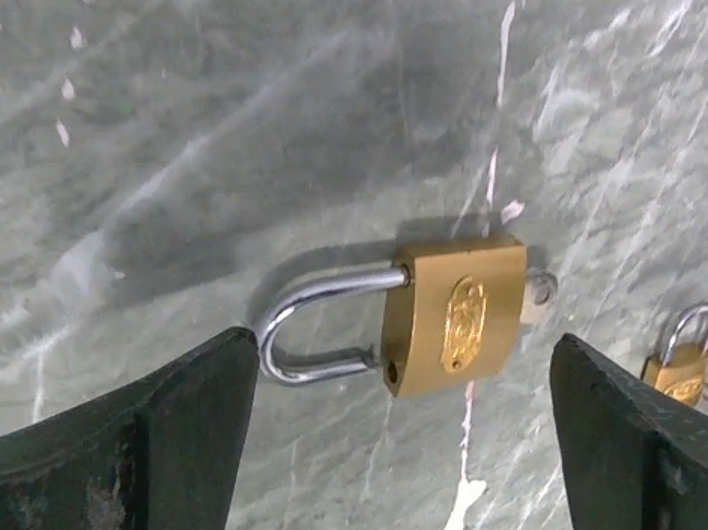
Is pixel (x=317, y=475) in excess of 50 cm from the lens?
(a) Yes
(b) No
b
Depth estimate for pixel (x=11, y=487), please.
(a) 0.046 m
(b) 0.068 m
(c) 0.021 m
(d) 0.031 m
b
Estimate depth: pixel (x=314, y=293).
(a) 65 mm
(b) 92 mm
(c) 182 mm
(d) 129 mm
c
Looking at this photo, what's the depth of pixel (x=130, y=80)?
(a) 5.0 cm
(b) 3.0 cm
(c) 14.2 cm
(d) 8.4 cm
c
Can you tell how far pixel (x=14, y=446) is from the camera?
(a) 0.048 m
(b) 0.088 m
b
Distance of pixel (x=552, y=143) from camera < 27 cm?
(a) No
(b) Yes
b
